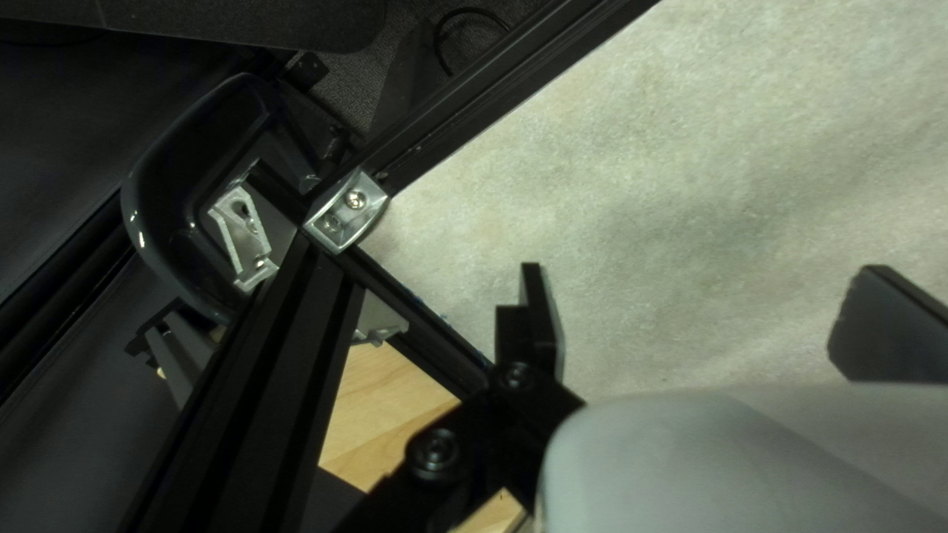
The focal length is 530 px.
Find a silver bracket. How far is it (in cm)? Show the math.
Position in the image: (345, 209)
Endpoints: (317, 239), (375, 181)
Size in pixels = √((375 − 317)² + (239 − 181)²) = 82 px
Actual size ≈ 3.5 cm
Distance from the camera = focal length × actual size / size in pixels = 530 × 3.5 / 82 = 22.6 cm
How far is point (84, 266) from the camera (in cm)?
52.4
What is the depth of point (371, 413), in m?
0.328
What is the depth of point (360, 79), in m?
1.111
